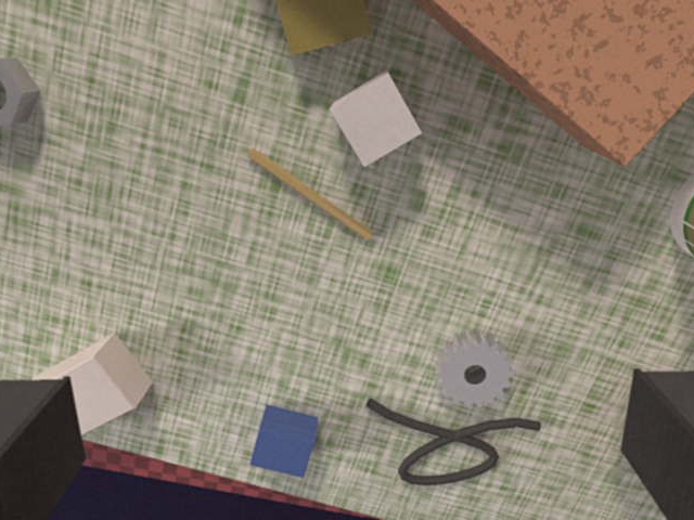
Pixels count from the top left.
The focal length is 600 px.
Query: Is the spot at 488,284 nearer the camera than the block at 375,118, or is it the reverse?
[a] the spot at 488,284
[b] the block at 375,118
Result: b
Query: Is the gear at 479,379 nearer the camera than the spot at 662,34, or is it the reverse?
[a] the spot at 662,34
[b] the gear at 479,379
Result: a
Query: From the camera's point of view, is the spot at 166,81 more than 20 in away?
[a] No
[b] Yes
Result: a
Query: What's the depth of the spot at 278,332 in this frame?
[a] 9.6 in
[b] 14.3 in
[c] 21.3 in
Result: b
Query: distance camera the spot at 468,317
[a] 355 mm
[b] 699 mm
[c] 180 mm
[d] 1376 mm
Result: a
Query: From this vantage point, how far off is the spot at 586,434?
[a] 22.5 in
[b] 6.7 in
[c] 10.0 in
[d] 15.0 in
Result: d
